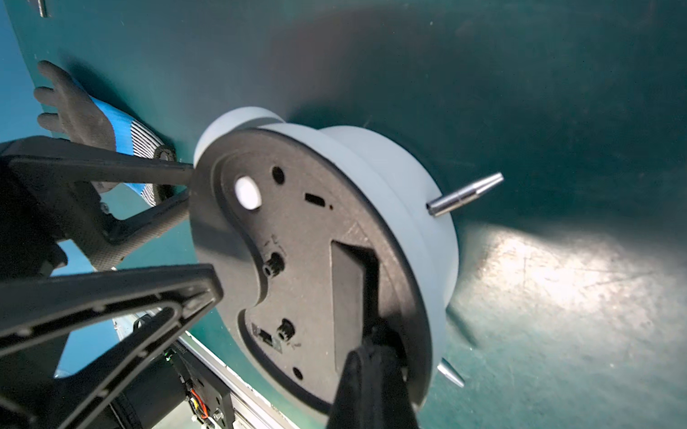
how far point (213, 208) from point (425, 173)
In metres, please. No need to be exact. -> 0.09
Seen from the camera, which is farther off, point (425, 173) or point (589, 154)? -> point (425, 173)
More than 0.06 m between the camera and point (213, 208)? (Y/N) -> Y.
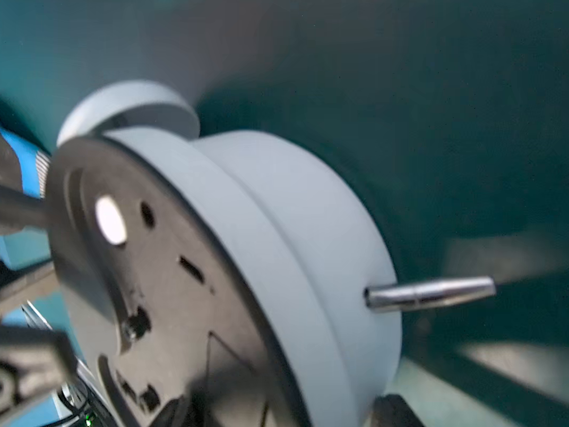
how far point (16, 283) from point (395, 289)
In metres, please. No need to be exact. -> 0.16
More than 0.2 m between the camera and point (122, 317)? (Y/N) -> N.
